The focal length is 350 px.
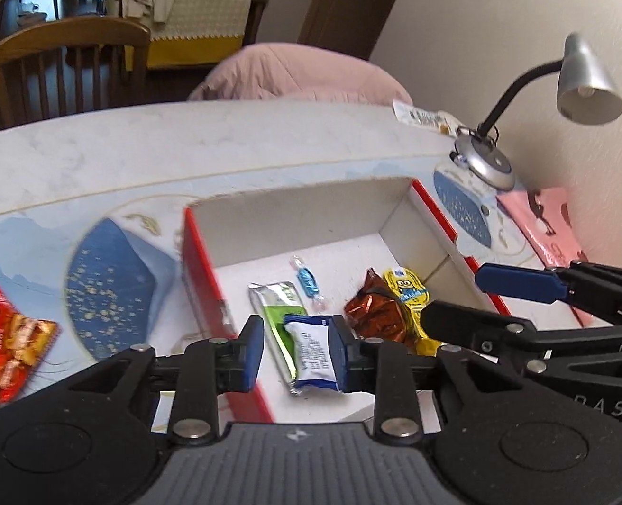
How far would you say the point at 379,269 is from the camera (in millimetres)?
452

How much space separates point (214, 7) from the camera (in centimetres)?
147.3

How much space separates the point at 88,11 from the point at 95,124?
3.245 metres

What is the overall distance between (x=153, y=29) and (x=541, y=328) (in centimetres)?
195.4

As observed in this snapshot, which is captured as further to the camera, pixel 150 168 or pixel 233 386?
pixel 150 168

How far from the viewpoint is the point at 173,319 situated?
12.96 inches

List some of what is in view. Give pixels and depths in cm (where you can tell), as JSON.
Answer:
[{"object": "silver desk lamp", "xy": [484, 159], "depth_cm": 71.8}, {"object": "wooden chair", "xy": [71, 34], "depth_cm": 59.7}, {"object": "shiny brown packet", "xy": [371, 311], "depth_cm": 35.3}, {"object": "pink sheet", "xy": [546, 226], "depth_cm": 67.9}, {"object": "yellow cartoon packet", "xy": [409, 297]}, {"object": "red snack bag", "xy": [1, 335], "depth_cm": 22.2}]

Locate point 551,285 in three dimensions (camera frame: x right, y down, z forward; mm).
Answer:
(130, 19, 159)

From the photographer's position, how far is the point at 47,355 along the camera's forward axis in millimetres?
256

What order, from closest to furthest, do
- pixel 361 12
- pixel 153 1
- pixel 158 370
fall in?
pixel 158 370
pixel 153 1
pixel 361 12

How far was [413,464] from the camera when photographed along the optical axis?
0.051 meters

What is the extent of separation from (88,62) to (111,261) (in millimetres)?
2142

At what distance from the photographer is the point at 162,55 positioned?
155.9 centimetres

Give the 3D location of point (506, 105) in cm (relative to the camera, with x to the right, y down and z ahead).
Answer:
(44.5, -32.5, 66.3)

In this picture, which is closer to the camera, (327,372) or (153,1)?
(327,372)

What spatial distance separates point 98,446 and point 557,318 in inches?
27.51

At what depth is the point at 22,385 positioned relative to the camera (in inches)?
9.00

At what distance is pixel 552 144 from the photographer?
0.729 metres
